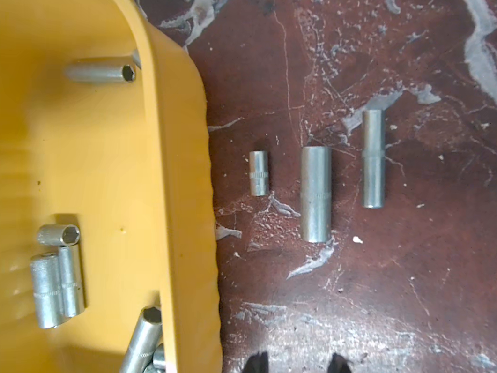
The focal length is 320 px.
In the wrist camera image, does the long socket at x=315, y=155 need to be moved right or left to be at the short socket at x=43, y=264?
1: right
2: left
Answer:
2
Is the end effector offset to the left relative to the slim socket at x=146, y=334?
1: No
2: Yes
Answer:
1
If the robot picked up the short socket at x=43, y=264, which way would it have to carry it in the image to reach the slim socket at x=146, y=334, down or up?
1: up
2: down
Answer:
2
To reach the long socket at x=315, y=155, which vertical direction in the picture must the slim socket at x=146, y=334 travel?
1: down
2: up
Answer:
2
